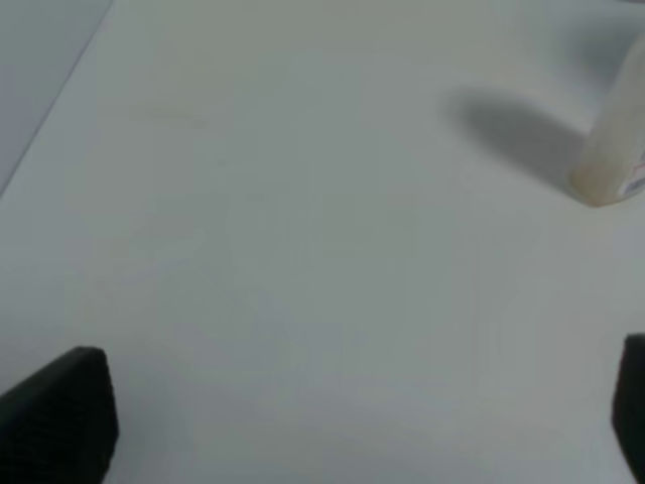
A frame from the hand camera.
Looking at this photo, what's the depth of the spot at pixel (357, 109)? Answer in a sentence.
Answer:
The camera sees the spot at pixel (357, 109) at a depth of 52.8 cm.
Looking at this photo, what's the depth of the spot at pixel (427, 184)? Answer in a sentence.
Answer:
The camera sees the spot at pixel (427, 184) at a depth of 47.0 cm.
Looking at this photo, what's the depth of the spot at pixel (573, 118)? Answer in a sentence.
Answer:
The camera sees the spot at pixel (573, 118) at a depth of 52.4 cm.
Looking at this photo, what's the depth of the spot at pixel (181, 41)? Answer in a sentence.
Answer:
The camera sees the spot at pixel (181, 41) at a depth of 59.1 cm.
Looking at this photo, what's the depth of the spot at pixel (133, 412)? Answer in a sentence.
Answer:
The camera sees the spot at pixel (133, 412) at a depth of 34.7 cm.
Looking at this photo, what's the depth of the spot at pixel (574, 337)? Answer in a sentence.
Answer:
The camera sees the spot at pixel (574, 337) at a depth of 38.4 cm.
